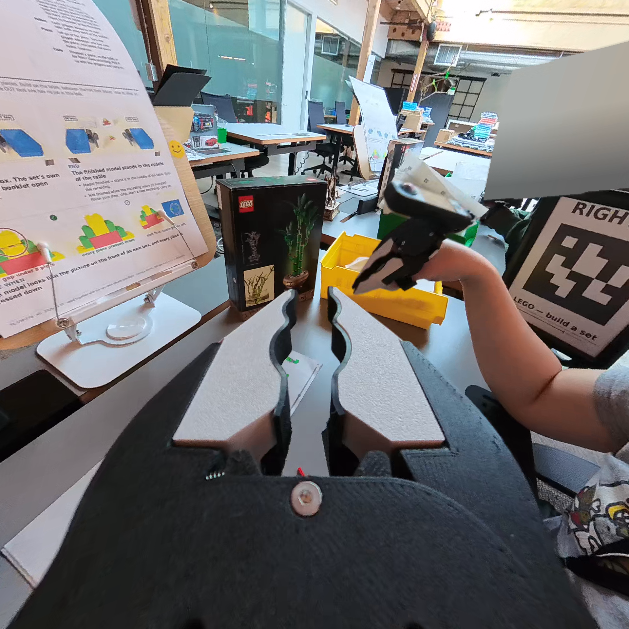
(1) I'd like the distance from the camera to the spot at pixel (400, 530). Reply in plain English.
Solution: The estimated depth of the spot at pixel (400, 530) from the camera is 46 mm.
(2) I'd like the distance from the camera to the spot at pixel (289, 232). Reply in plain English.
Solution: The estimated depth of the spot at pixel (289, 232) from the camera is 500 mm.
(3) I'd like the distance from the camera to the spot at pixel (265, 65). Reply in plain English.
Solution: The estimated depth of the spot at pixel (265, 65) from the camera is 4913 mm.
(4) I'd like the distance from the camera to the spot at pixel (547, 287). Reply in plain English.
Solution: The estimated depth of the spot at pixel (547, 287) from the camera is 563 mm.
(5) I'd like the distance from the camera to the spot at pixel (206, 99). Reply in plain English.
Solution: The estimated depth of the spot at pixel (206, 99) from the camera is 2724 mm.
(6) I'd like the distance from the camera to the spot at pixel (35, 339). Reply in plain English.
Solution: The estimated depth of the spot at pixel (35, 339) from the camera is 309 mm.
